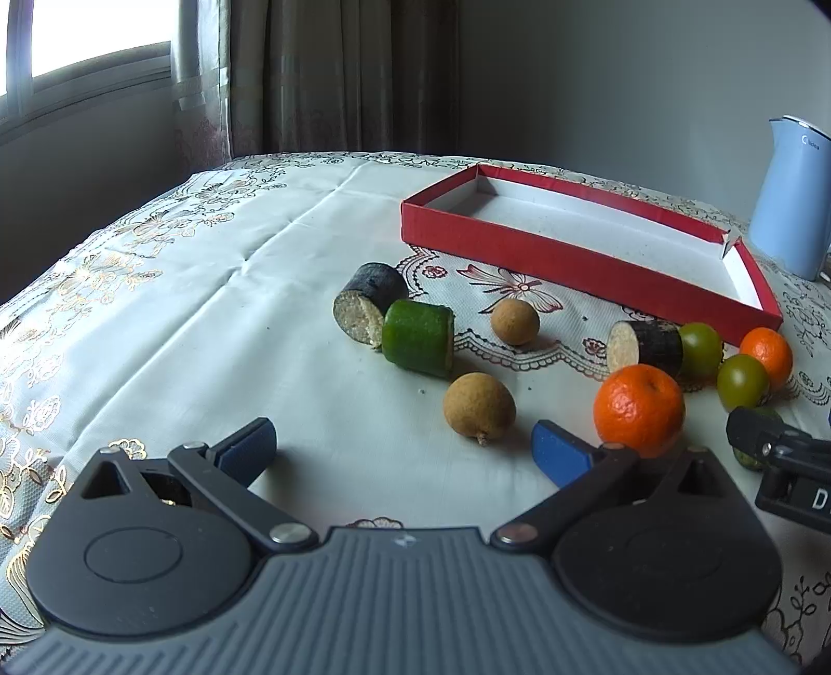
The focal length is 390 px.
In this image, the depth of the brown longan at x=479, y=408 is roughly 15 centimeters.
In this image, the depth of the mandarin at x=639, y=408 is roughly 14 centimeters.
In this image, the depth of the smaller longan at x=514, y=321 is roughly 20 centimeters.
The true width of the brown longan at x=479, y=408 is 3 centimeters.
